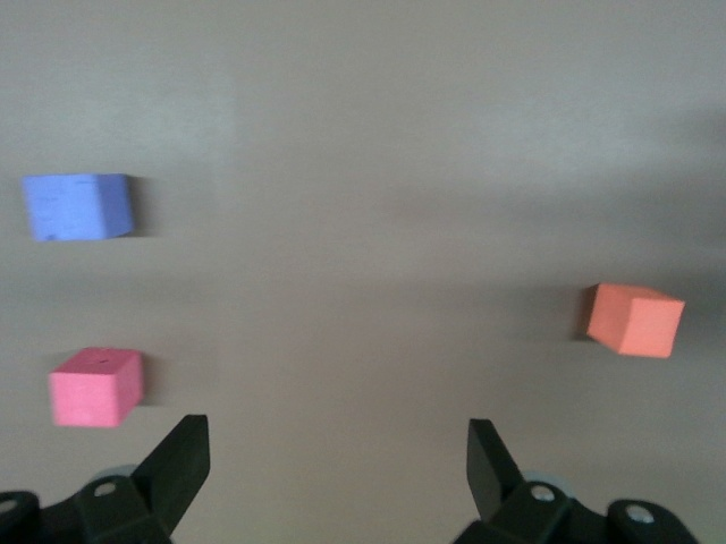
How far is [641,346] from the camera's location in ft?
1.508

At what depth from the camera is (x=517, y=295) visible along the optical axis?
0.500m

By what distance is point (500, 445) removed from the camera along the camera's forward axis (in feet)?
0.428

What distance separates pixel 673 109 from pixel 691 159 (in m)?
0.059

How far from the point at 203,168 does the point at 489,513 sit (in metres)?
0.423

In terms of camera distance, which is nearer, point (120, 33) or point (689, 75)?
point (120, 33)

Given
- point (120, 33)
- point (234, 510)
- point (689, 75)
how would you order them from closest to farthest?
1. point (120, 33)
2. point (689, 75)
3. point (234, 510)

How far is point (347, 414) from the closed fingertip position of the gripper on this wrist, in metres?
0.376

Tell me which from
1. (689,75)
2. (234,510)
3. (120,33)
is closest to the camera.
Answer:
(120,33)

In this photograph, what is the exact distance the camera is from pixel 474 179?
0.466 metres

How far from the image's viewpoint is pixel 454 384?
52.4cm

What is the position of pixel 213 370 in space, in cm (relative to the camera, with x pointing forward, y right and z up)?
(50.1, -17.5, -10.7)

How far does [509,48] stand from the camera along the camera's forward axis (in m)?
0.435

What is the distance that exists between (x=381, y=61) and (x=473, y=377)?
14.30 inches

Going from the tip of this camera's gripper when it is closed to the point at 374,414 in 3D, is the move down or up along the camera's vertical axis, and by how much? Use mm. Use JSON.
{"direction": "down", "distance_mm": 103}

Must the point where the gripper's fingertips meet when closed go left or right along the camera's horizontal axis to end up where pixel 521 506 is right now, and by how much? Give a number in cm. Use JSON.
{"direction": "right", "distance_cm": 4.6}

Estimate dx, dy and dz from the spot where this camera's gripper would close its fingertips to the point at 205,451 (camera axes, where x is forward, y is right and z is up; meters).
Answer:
(-0.015, -0.045, 0.002)

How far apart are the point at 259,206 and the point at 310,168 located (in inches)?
2.63

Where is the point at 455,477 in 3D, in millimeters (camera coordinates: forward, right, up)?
(557, 113, -256)

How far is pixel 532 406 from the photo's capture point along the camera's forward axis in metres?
0.538

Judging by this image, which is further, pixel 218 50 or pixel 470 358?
pixel 470 358

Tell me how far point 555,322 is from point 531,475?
8.23 inches

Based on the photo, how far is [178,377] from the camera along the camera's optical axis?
501 mm

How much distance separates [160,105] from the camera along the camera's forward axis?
0.429 m

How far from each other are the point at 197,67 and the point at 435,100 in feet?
0.770

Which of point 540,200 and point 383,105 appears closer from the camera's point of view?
point 383,105

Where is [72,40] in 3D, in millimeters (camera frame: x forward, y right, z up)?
(410, -277, 223)
